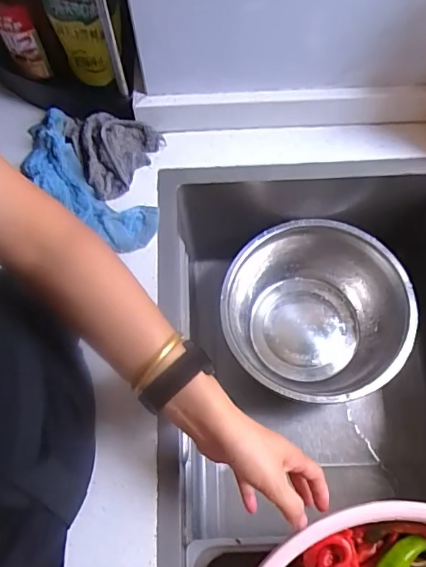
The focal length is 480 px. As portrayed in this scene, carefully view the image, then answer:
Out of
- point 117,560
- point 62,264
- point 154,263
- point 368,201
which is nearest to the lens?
point 62,264

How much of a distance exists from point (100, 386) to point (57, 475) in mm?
115

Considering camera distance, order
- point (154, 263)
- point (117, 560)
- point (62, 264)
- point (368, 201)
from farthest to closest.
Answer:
1. point (368, 201)
2. point (154, 263)
3. point (117, 560)
4. point (62, 264)

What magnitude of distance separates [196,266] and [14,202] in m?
0.44

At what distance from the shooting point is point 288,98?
597 millimetres

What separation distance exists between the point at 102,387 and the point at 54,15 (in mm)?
409

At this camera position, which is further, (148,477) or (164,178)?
(164,178)

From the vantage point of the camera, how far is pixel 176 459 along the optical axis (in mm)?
479

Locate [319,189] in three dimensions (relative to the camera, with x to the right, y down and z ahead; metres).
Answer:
(0.134, -0.117, 0.622)

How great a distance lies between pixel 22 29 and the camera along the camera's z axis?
1.880 ft

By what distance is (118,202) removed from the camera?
23.55 inches

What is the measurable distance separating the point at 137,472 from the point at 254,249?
346 mm

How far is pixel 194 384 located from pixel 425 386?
1.483ft

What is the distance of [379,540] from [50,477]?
0.31m

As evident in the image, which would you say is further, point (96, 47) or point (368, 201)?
point (368, 201)

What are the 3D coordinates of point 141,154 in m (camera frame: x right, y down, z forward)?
(-0.089, -0.158, 0.613)

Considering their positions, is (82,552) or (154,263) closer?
(82,552)

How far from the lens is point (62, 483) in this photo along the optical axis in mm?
393

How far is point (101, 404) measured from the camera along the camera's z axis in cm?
48.7

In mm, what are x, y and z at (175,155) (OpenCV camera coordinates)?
(-48, -158, 618)

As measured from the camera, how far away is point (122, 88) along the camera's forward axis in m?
0.59

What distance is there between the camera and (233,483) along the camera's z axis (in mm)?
653

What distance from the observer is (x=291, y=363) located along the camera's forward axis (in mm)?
719
